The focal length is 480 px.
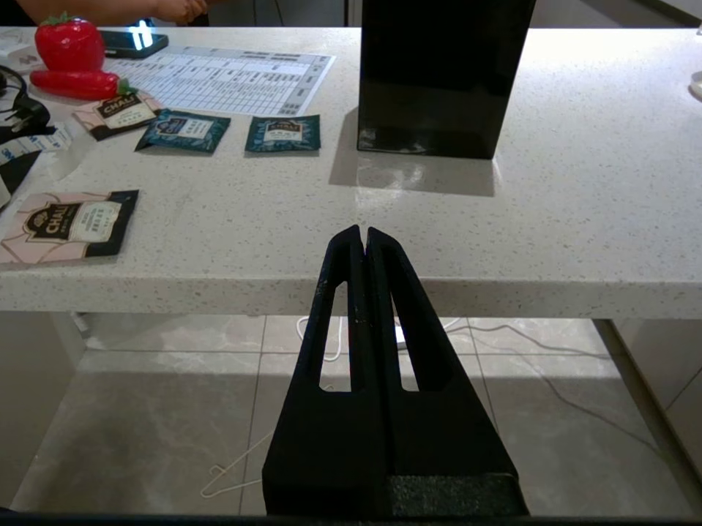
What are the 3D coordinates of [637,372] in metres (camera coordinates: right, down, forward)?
(0.783, 0.301, 1.344)

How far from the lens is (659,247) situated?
384mm

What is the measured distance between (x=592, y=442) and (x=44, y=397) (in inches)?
54.25

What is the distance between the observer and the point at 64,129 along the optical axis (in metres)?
0.467

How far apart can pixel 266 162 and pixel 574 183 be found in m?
0.289

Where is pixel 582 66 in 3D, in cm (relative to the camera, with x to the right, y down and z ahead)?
(32.2, -27.6, 68.7)

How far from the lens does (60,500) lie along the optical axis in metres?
1.038

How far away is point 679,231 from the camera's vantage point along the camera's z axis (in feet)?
1.309

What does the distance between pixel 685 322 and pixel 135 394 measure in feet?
4.387

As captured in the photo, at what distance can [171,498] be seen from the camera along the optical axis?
1052 mm

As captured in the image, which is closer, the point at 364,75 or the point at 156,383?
the point at 364,75

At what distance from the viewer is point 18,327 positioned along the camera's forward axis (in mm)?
1050

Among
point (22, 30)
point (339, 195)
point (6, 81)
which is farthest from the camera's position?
point (22, 30)

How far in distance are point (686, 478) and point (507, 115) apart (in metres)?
1.060

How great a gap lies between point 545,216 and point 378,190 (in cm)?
14.2

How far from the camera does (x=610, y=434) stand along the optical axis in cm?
122.1

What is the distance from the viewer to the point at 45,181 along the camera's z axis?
0.417 meters

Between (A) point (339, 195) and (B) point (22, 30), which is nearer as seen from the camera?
(A) point (339, 195)

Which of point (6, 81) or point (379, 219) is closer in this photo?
point (379, 219)

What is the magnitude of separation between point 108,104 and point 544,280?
49.4 centimetres

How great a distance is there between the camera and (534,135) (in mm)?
520

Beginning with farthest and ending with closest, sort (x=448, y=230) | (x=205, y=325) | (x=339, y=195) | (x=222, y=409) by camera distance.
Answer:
(x=205, y=325) → (x=222, y=409) → (x=339, y=195) → (x=448, y=230)

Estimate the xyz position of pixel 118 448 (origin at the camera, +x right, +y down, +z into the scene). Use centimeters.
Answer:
(-57.7, 46.0, 113.0)
